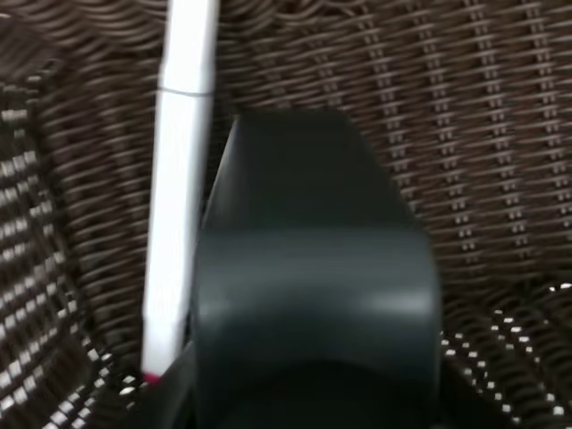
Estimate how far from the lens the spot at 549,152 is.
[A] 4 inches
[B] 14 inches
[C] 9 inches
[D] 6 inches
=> [C]
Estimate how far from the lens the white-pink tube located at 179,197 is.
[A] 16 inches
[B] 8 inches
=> [B]
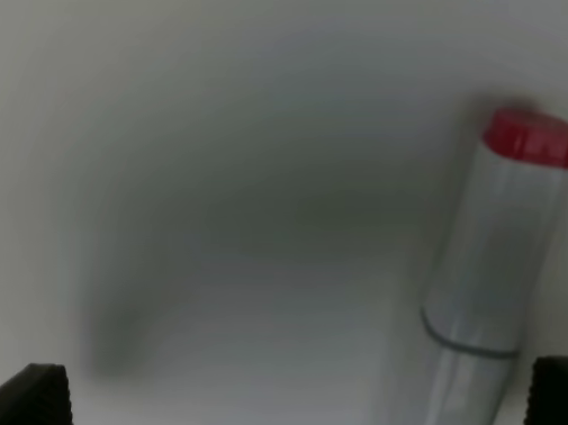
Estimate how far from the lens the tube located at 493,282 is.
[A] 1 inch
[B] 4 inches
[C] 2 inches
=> [B]
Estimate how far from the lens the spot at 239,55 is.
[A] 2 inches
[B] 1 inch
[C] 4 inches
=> [C]
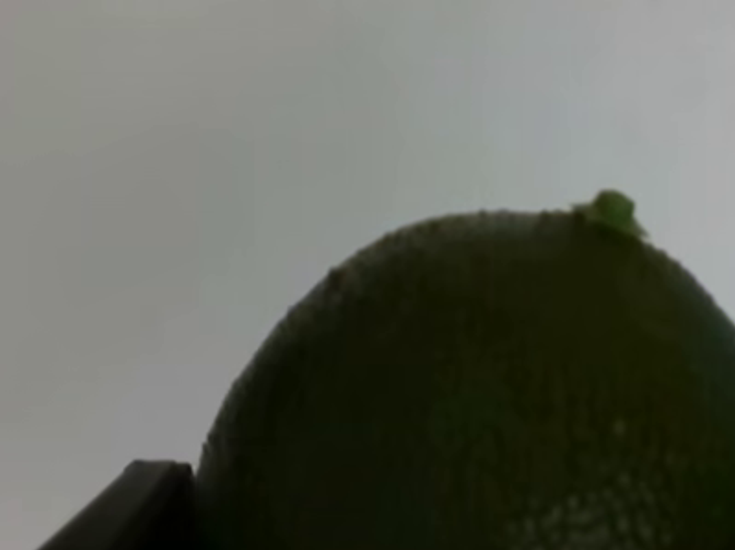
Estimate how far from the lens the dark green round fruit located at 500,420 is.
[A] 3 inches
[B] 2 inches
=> [A]
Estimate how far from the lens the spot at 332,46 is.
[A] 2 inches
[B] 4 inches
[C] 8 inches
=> [C]
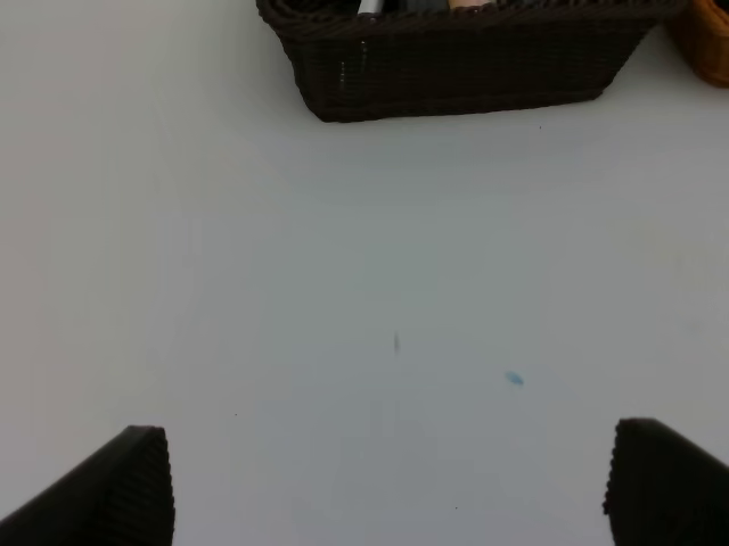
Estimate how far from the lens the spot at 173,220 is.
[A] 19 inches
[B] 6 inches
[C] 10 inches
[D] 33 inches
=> [A]
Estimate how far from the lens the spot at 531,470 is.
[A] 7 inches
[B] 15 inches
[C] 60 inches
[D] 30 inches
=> [B]
